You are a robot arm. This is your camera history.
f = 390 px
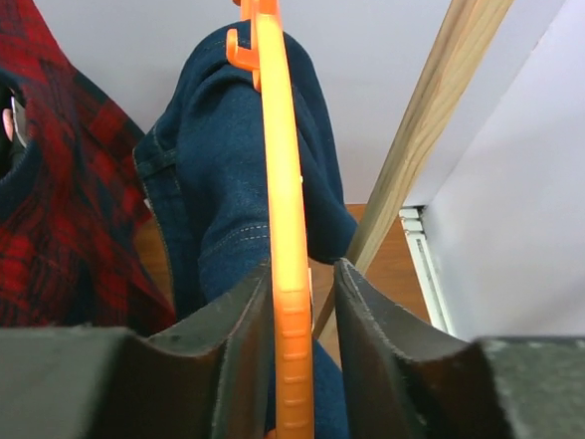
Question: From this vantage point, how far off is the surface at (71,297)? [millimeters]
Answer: 221 mm

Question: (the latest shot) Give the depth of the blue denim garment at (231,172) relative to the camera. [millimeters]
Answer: 216 mm

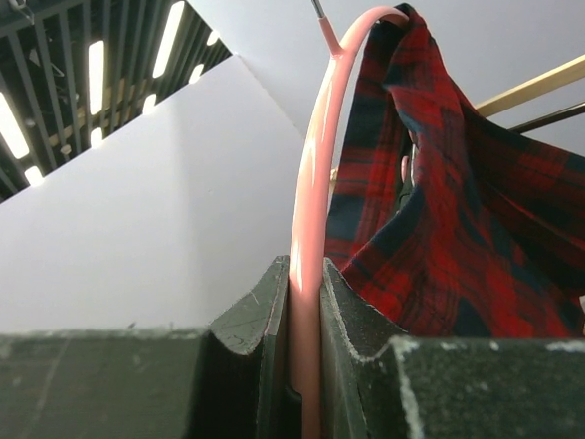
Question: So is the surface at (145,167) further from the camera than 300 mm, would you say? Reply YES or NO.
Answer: YES

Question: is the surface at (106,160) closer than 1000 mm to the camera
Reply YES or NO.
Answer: YES

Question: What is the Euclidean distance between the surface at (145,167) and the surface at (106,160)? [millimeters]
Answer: 76 mm

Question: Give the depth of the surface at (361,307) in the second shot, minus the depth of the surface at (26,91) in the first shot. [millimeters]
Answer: -110 mm

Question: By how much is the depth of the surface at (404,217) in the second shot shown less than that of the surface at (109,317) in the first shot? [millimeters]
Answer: 73 mm

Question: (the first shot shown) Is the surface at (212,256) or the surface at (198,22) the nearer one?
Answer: The surface at (212,256)

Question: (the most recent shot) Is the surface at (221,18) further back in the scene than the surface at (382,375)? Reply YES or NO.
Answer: YES

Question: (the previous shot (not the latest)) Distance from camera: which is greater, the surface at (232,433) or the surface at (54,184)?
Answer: The surface at (54,184)

